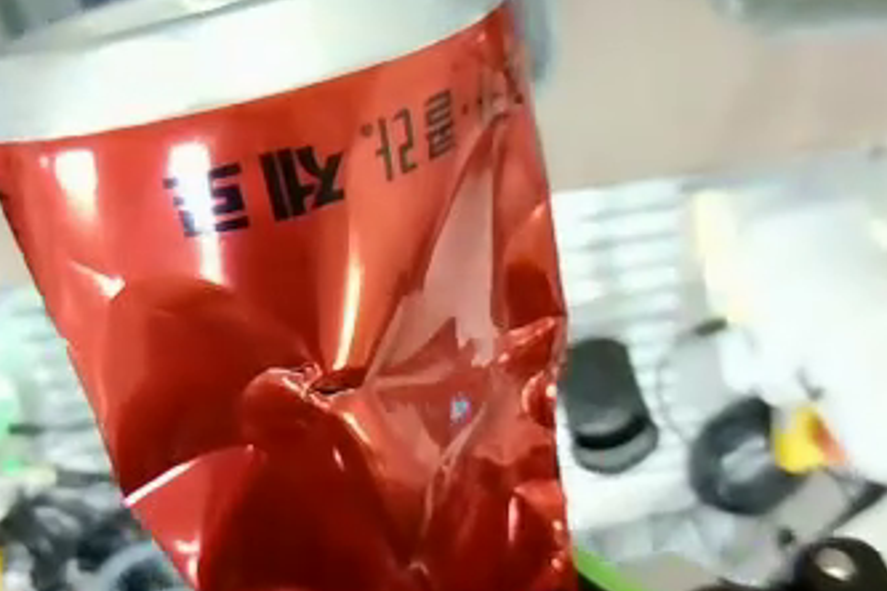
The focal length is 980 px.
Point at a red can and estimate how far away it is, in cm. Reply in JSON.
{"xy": [265, 169], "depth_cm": 8.3}
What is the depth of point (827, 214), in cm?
74.1
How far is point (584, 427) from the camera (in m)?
0.830
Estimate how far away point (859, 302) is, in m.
0.655
